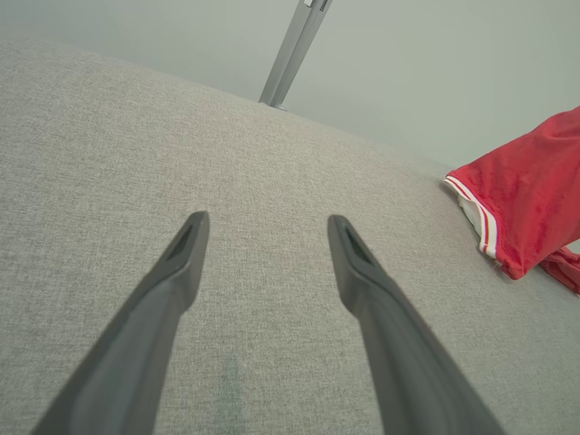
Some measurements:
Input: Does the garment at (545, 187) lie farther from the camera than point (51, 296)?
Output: yes
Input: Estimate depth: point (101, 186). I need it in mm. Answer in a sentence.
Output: Relative to the camera, point (101, 186) sits at a depth of 180 mm.
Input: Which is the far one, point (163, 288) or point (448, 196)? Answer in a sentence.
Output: Between point (163, 288) and point (448, 196), the greater distance from the camera belongs to point (448, 196).
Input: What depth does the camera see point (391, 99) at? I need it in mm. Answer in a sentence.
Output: From the lens, point (391, 99) is about 792 mm away.
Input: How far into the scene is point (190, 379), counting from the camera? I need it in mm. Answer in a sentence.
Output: Point (190, 379) has a depth from the camera of 142 mm.
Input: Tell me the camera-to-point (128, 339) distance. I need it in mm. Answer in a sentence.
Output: The depth of point (128, 339) is 59 mm.
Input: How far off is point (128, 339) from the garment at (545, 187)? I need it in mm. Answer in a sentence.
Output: The straight-line distance between the garment at (545, 187) and point (128, 339) is 460 mm.
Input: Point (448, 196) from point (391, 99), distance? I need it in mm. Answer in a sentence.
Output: The direct distance between point (448, 196) and point (391, 99) works out to 446 mm.
